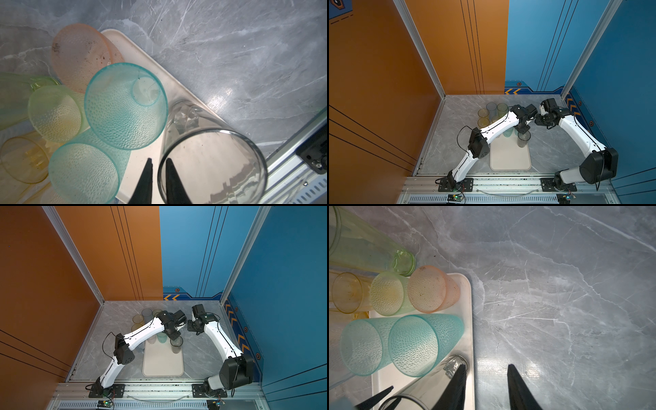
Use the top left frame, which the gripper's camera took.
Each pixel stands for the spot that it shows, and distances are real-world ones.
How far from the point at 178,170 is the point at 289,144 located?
0.847 feet

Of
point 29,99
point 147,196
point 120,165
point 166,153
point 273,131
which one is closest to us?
point 147,196

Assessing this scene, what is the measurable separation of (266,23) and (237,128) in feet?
0.577

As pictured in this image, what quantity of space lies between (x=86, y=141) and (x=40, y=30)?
0.234 meters

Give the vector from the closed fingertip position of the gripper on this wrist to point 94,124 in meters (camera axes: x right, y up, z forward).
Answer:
(-0.062, 0.028, 0.017)

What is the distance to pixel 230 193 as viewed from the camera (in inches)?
4.21

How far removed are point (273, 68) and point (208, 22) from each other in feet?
0.458

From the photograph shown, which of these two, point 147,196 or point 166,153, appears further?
point 166,153

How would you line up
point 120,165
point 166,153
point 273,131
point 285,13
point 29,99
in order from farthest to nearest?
1. point 273,131
2. point 285,13
3. point 29,99
4. point 120,165
5. point 166,153

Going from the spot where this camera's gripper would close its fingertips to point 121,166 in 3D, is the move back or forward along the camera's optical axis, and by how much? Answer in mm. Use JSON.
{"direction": "forward", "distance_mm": 32}

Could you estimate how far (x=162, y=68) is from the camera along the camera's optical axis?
197 mm

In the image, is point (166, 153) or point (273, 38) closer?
point (166, 153)

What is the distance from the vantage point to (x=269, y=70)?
0.203 m

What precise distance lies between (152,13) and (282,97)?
0.273m

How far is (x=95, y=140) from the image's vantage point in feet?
0.395

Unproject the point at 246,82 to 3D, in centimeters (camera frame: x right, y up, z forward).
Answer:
(15.9, 3.0, 20.9)

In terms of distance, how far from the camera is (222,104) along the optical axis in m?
0.219

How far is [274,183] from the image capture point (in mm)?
250

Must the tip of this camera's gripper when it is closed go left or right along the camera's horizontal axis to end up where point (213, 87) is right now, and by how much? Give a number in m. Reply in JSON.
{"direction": "right", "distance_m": 0.101}

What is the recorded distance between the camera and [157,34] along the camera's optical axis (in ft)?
0.659

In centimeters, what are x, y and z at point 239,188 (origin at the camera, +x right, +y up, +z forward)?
(7.3, -7.5, 10.4)

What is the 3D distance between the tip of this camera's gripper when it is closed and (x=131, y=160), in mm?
181

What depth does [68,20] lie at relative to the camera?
0.204 meters

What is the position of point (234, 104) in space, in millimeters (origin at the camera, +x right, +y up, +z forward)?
(142, -7, 218)

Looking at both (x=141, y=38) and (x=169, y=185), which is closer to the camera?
(x=169, y=185)

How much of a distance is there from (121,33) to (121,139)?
0.161 metres

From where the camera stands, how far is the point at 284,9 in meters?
0.184
